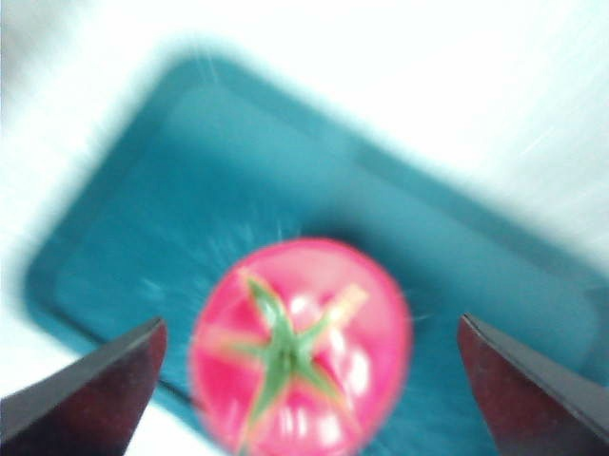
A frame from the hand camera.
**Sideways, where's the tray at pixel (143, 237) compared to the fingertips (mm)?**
Maybe 82 mm to the left.

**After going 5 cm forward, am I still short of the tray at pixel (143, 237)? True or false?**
True.

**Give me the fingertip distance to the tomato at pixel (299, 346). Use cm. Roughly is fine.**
approx 2 cm

